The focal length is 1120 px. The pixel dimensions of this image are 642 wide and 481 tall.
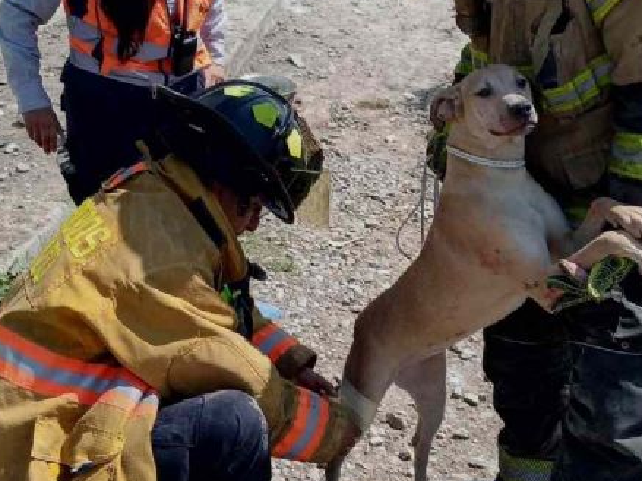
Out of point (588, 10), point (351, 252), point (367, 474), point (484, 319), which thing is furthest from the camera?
point (351, 252)

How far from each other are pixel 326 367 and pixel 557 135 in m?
1.89

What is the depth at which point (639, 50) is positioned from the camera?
8.71 feet

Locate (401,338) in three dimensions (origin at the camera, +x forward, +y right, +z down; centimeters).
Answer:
(346, 25, 30)

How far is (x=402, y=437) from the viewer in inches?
166

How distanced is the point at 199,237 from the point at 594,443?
1.17m

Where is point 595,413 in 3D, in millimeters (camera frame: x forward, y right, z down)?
(2899, 718, 451)

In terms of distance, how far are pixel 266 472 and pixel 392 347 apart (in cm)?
70

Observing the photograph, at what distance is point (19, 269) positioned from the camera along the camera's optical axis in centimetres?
494

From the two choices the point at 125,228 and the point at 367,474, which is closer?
the point at 125,228

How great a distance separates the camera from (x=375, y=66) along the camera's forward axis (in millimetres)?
8500

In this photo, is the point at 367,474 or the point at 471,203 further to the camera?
the point at 367,474

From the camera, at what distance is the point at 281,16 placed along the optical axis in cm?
953

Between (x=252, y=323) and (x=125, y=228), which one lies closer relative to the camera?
(x=125, y=228)

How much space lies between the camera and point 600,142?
9.66ft

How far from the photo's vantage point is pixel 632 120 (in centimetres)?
272

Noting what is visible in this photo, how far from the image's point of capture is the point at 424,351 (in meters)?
3.49

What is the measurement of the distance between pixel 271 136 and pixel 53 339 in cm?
75

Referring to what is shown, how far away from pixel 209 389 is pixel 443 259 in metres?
0.83

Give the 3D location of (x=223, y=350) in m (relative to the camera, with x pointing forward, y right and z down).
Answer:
(2.83, -0.25, 0.28)

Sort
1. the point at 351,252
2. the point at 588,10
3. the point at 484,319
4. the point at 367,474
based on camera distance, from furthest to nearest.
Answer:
the point at 351,252 → the point at 367,474 → the point at 484,319 → the point at 588,10

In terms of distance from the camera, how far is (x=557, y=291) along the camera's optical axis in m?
2.95

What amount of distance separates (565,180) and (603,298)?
0.44 m
